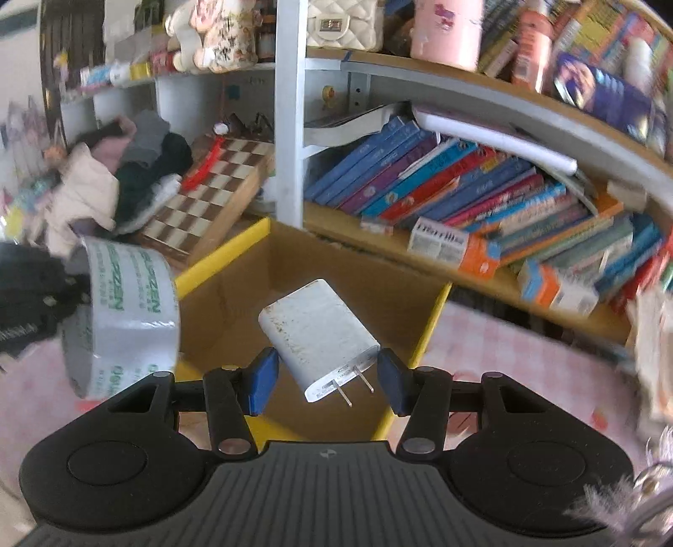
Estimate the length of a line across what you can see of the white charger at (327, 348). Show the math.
True size ≈ 5.0 cm
Edge pixels: (292, 293), (348, 381)
Apparent size = √((348 - 292)² + (381 - 293)²) = 104 px
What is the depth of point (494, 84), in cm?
28.7
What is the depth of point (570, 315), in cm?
39.3
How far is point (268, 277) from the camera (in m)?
0.445
